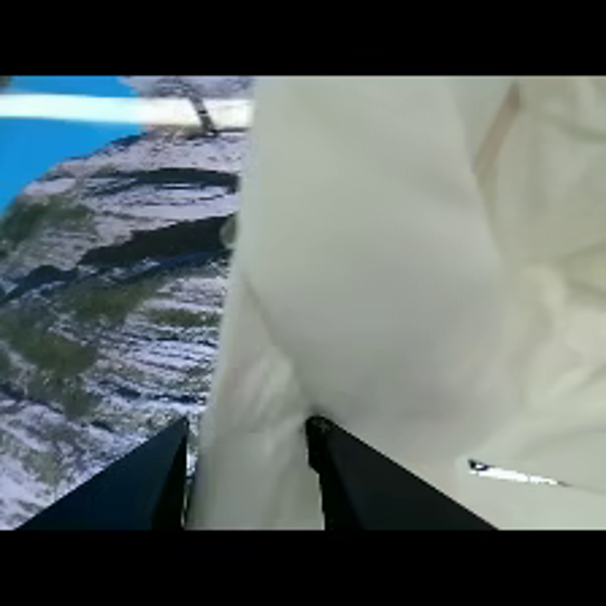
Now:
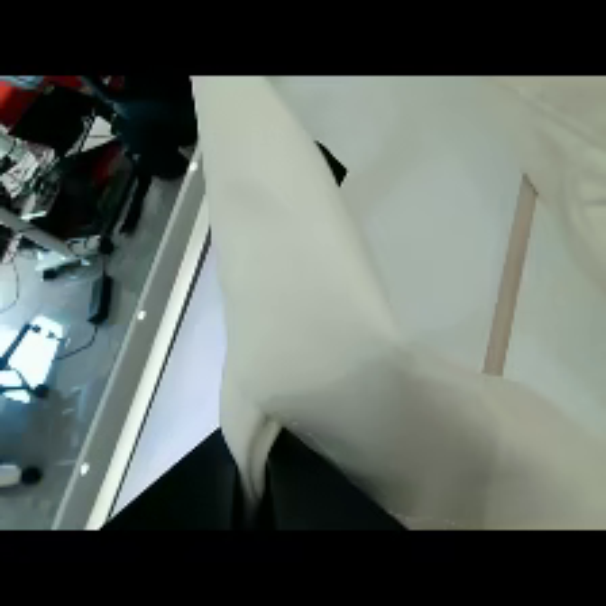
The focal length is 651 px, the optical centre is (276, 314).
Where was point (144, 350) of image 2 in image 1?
out of view
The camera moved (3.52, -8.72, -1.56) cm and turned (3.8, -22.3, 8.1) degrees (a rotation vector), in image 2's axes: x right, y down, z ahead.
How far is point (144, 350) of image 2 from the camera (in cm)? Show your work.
Match in image 1: out of view, so can't triangulate
Depth ≈ 56.9 cm
